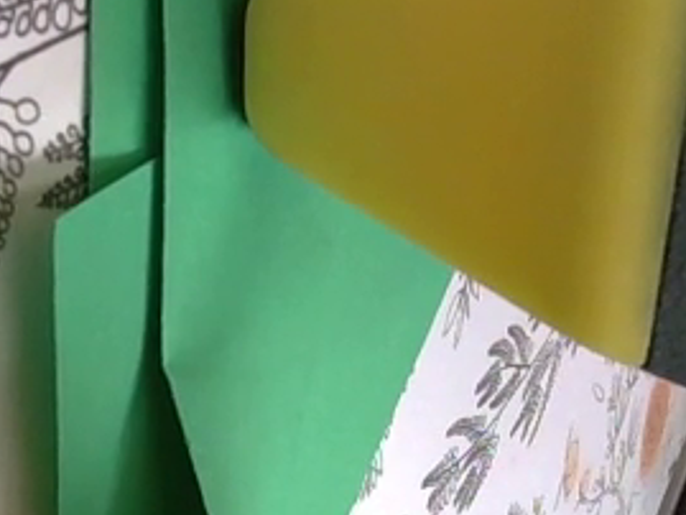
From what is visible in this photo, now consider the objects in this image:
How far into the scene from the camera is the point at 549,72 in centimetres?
7.1

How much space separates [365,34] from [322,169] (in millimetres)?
12

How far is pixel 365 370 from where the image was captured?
0.404ft

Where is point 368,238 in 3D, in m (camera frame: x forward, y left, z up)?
(0.117, -0.003, 0.002)

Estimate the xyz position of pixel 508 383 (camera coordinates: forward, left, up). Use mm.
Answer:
(185, -29, -23)

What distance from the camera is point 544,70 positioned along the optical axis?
0.234 ft

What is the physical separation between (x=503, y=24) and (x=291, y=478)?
0.190ft

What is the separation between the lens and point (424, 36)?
3.00 inches

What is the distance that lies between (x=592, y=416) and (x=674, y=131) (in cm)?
19.0

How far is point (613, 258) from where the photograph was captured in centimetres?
7.3

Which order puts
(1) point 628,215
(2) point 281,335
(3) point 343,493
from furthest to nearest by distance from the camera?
1. (3) point 343,493
2. (2) point 281,335
3. (1) point 628,215

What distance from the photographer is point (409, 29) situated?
0.252 ft

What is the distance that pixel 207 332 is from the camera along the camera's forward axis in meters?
0.091

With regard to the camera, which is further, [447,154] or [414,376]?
[414,376]

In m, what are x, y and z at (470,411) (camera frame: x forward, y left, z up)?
(0.168, -0.021, -0.026)

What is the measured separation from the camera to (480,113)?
0.075m

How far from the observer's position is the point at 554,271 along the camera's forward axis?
0.246ft

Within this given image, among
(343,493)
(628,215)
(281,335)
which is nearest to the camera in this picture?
(628,215)

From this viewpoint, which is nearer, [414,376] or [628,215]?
[628,215]

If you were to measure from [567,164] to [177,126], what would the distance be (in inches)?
1.24
